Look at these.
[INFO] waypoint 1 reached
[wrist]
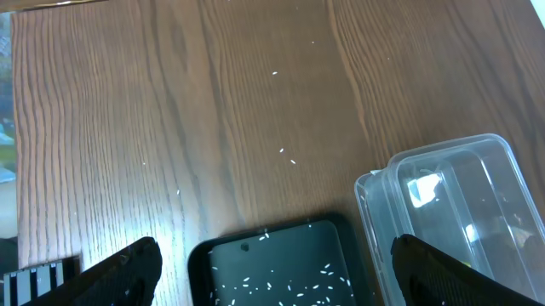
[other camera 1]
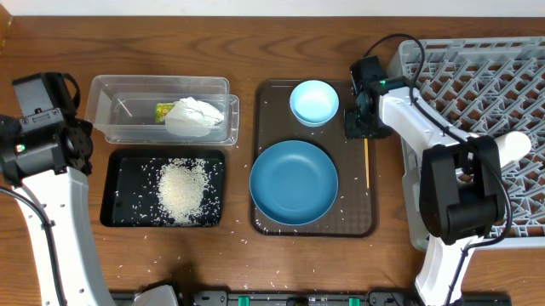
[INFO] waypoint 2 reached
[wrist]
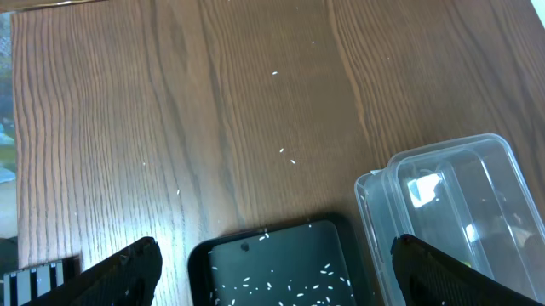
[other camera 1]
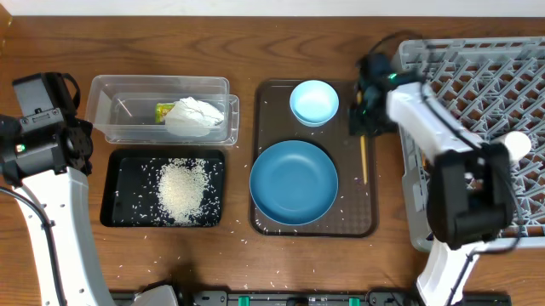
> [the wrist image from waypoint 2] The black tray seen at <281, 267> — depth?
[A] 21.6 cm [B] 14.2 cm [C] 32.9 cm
C
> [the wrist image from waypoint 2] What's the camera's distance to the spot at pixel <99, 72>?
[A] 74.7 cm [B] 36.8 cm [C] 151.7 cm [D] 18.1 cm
B
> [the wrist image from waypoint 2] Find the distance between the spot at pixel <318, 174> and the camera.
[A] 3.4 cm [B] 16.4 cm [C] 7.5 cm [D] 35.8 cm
D
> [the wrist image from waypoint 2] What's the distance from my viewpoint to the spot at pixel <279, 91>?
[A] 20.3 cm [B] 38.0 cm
B
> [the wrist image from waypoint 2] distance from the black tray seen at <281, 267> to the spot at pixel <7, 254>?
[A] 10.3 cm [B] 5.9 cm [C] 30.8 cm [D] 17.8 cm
C
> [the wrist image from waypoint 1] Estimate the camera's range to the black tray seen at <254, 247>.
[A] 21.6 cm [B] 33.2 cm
B
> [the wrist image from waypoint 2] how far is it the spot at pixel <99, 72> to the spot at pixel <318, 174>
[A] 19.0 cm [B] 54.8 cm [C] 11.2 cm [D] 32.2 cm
D
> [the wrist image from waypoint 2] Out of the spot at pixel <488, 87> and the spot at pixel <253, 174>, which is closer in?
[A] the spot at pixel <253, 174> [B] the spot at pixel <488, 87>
A
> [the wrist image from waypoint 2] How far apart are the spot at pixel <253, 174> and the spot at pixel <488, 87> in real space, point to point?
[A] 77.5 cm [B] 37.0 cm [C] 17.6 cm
B
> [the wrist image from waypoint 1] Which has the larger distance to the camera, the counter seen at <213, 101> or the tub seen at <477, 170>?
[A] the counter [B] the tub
A
